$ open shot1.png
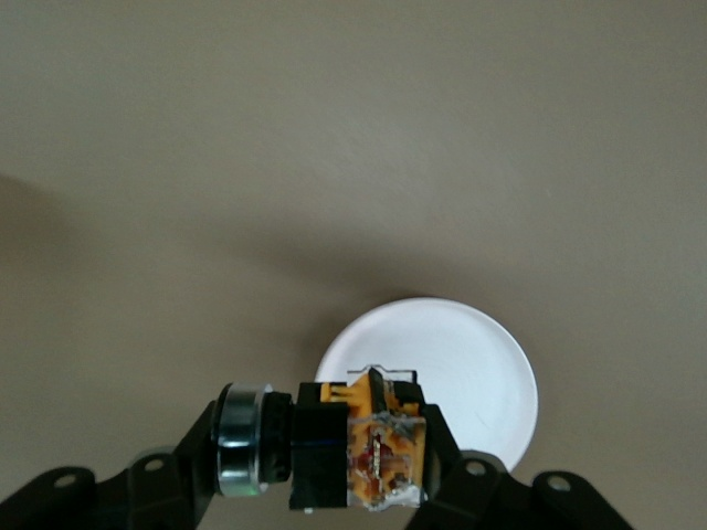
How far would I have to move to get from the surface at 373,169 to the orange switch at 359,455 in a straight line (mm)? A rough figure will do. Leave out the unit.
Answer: 257
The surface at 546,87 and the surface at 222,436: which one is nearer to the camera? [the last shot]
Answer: surface at 222,436
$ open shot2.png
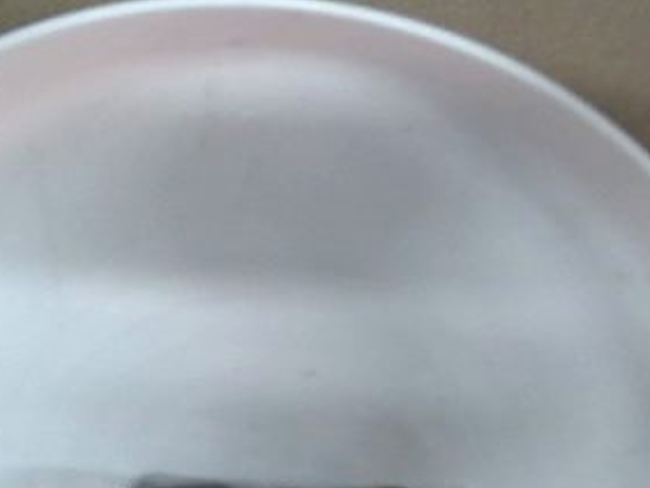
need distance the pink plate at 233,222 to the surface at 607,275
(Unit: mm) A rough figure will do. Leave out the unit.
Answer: 63
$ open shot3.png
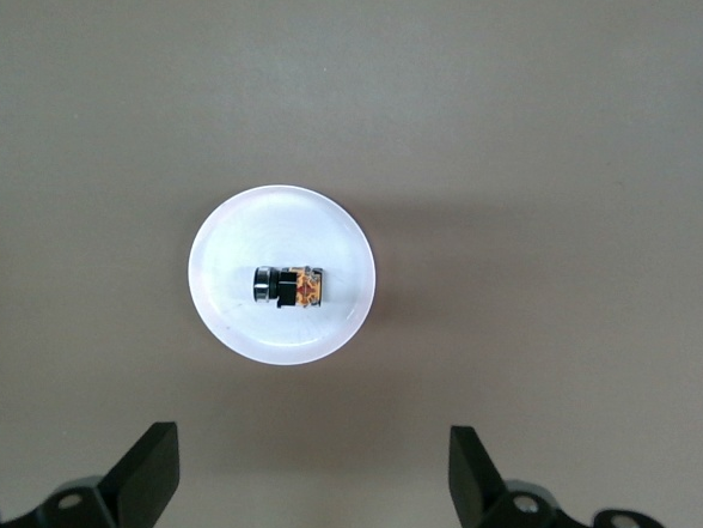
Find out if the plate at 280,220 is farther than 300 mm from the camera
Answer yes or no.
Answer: Yes
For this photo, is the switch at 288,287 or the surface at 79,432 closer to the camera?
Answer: switch at 288,287
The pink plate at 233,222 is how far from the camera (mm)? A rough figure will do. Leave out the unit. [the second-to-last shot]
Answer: 150
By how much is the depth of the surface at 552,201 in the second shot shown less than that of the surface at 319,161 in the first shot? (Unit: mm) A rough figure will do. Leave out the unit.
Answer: 204
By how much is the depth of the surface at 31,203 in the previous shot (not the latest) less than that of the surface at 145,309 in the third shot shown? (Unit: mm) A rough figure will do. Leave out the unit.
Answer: 338
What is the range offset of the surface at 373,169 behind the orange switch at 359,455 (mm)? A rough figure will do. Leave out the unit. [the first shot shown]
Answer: 218
